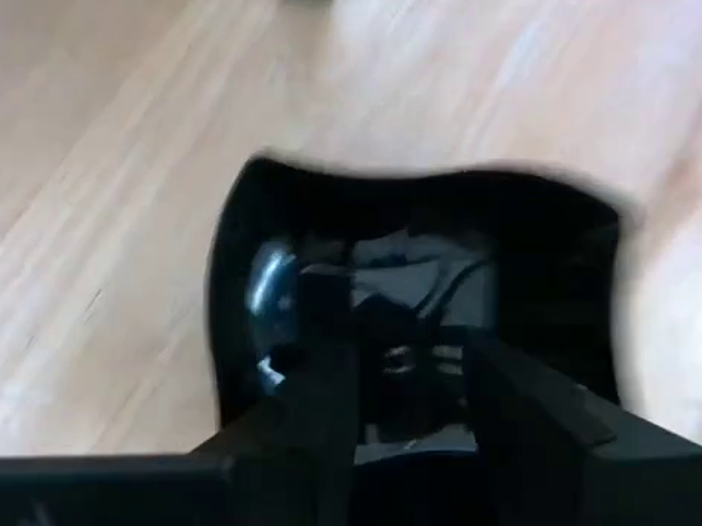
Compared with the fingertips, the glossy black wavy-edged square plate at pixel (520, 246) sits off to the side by 3.2 cm to the right.
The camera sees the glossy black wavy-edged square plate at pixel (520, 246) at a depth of 12.7 cm.
